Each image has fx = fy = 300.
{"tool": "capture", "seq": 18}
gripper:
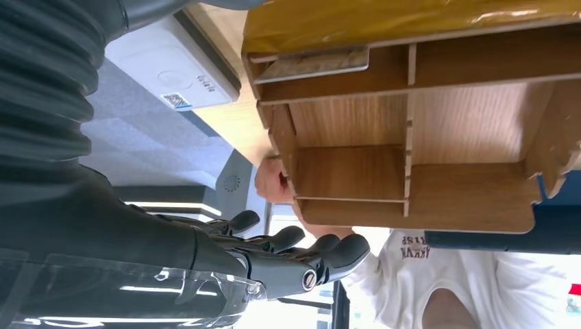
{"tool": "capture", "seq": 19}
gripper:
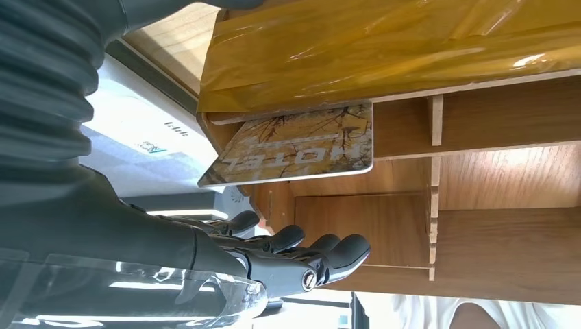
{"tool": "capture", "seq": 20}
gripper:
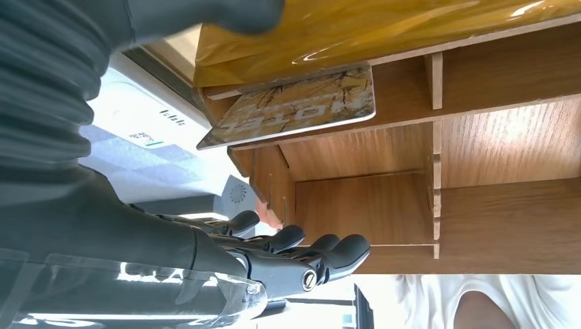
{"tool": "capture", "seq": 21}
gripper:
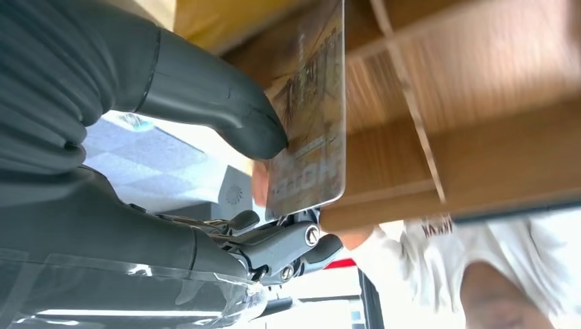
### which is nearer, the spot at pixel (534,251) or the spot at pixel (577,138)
spot at pixel (577,138)

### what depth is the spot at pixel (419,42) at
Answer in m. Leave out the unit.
0.177

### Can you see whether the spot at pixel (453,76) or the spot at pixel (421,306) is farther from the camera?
spot at pixel (421,306)

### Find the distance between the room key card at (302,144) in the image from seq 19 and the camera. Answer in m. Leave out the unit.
0.101

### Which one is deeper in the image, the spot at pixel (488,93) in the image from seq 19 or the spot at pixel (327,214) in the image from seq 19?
spot at pixel (327,214) in the image from seq 19

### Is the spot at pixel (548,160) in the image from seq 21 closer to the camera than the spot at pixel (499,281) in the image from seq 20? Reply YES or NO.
YES

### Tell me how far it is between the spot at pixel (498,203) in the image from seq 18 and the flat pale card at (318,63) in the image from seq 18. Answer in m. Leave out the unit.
0.207

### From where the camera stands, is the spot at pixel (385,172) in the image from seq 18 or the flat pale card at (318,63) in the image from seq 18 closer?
flat pale card at (318,63) in the image from seq 18

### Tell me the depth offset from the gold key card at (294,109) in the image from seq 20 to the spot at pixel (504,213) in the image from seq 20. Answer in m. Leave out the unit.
0.110

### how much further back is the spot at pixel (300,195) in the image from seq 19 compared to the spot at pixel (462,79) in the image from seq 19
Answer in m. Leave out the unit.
0.143

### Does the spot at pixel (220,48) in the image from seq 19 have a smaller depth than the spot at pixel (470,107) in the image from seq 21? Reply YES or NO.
YES

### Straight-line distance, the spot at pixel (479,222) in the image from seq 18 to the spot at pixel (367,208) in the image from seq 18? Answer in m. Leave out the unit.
0.093

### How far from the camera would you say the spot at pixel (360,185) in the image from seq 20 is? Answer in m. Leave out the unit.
0.225

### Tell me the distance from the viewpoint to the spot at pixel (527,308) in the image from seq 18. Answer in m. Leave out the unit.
0.592

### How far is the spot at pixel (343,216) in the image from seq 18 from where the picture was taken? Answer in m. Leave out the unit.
0.282

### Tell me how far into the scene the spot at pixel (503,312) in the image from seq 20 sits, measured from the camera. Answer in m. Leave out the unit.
0.634

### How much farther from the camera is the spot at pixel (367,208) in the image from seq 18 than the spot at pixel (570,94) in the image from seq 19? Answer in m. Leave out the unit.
0.163

